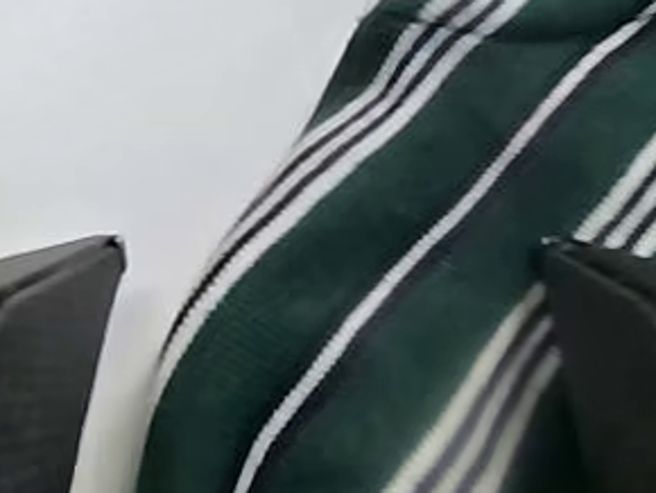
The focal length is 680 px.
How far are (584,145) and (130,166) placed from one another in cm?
7.7

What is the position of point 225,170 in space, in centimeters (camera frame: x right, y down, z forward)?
(-1.8, -1.3, 11.9)

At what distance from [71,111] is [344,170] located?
0.172 feet

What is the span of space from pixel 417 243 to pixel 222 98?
4.5cm

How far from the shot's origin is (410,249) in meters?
0.11

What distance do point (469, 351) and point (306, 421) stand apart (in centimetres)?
2.5

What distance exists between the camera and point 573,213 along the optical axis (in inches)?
4.20

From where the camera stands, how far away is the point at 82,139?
4.70 inches

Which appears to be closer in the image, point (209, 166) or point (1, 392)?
point (1, 392)

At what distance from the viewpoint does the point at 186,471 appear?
0.09 metres

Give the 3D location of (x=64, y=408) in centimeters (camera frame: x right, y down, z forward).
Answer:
(-3.1, 1.9, 8.0)

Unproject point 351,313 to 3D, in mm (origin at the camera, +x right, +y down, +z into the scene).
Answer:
(3, 10, 102)

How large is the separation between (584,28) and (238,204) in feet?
0.22

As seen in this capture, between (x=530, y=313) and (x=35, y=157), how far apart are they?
0.09m

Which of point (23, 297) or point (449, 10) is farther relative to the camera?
point (449, 10)

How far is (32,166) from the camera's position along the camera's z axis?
118 mm

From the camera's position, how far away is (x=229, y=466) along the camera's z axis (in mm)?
92

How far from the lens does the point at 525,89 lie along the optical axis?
114 mm

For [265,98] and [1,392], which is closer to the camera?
[1,392]

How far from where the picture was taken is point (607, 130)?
112mm

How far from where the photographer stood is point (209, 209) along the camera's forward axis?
11.7 centimetres
